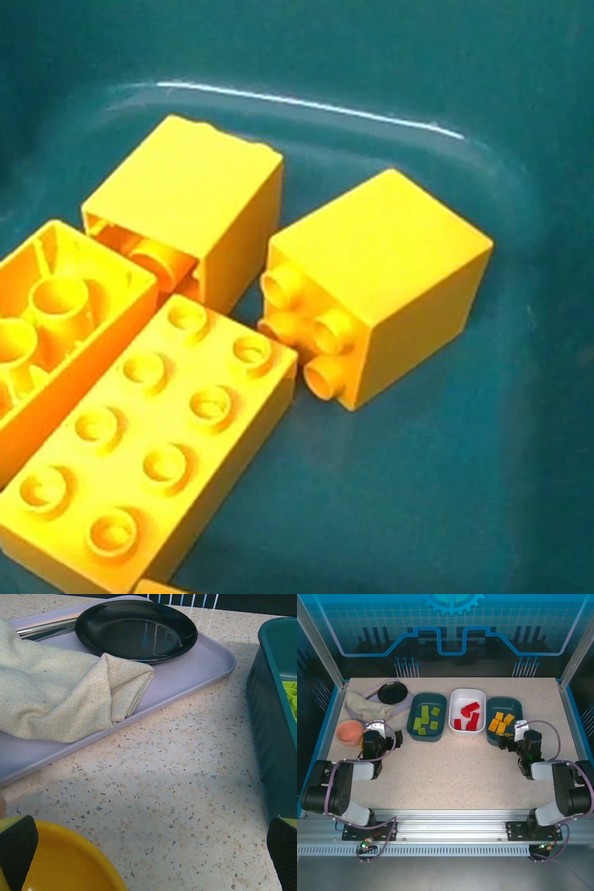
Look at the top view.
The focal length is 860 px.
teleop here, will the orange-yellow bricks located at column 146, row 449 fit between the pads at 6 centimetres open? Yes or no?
yes
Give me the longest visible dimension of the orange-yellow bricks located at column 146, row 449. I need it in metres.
approximately 0.065 metres
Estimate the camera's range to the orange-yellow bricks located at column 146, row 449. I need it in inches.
approximately 6.5 inches
